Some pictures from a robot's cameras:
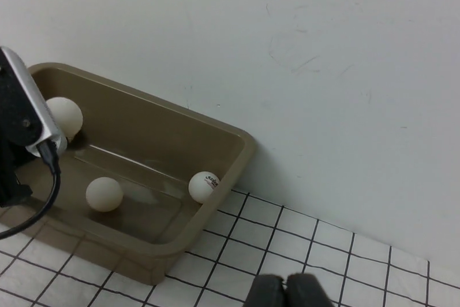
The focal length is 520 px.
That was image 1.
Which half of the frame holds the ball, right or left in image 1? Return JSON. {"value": "left"}
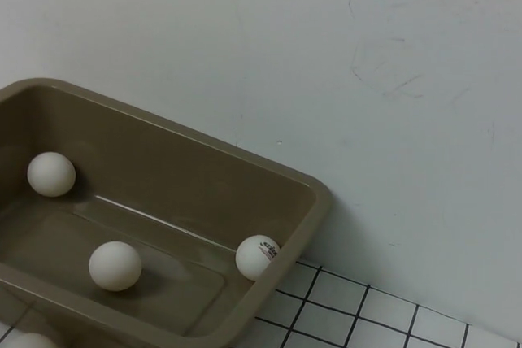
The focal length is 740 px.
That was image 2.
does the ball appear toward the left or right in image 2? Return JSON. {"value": "left"}
